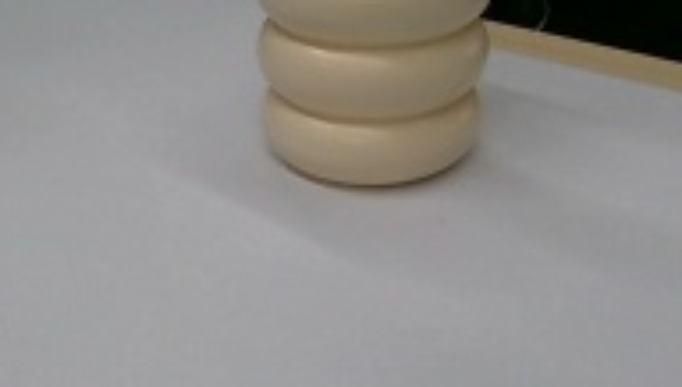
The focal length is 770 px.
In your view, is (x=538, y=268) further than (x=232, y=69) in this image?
No

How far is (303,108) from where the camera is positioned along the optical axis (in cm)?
33.5

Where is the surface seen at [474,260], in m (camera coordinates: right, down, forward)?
(0.051, 0.026, 0.302)

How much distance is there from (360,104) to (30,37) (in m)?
0.31

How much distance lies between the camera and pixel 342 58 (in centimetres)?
31.4

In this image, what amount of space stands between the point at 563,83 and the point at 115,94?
0.25 m

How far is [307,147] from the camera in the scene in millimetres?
341

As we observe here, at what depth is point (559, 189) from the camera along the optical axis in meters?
0.34

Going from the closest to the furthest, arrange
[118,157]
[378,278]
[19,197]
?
[378,278]
[19,197]
[118,157]

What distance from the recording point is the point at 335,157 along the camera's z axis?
336 mm

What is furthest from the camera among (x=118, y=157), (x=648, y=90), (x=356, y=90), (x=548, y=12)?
(x=548, y=12)

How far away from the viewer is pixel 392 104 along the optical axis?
32.0cm

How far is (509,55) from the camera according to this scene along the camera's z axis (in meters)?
0.47

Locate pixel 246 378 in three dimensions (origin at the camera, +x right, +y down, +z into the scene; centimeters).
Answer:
(-3.1, 6.0, 25.0)

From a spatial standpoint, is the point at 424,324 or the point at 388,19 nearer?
the point at 424,324

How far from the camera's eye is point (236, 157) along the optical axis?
374 mm

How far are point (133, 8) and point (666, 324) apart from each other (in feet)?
1.45

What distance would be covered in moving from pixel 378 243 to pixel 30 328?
13.7cm

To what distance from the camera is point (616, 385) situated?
246 mm

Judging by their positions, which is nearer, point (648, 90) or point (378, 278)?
point (378, 278)

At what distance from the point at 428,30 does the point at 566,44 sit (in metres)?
0.27

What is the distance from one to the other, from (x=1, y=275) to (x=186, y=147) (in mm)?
118

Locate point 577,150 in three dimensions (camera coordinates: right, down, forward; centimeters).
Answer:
(11.0, -2.0, 37.3)
